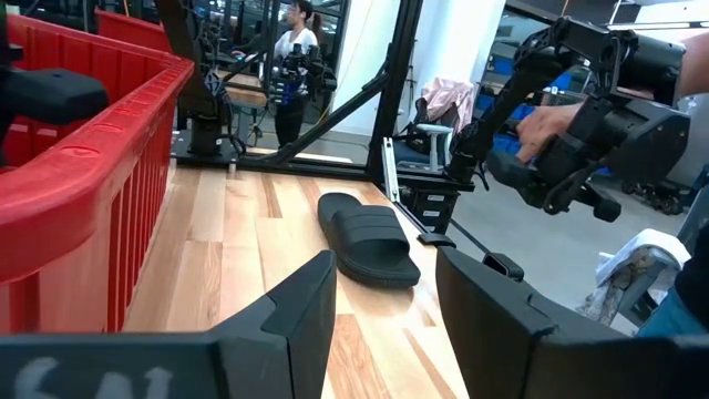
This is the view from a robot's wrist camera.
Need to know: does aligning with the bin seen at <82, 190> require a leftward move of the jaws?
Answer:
Yes
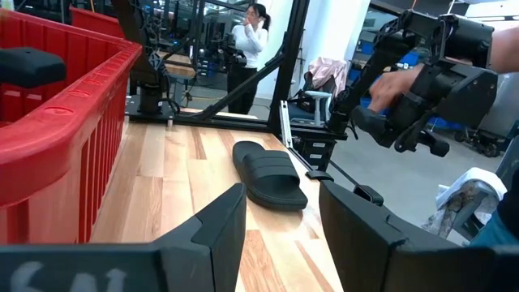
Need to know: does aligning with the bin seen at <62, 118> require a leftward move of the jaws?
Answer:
Yes
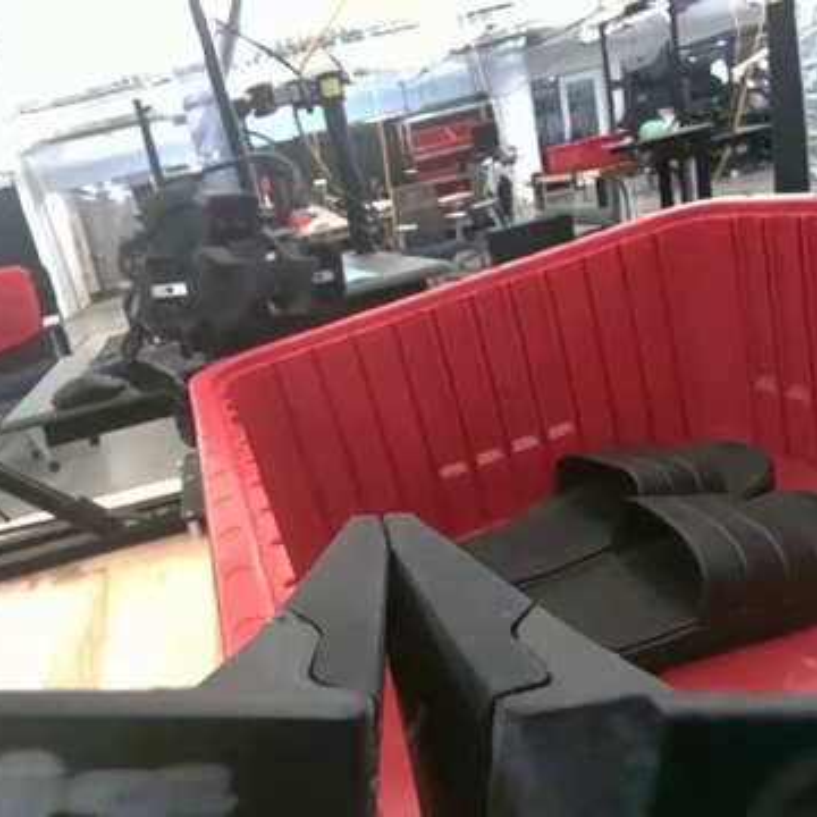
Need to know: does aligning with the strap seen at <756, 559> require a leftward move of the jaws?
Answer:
No
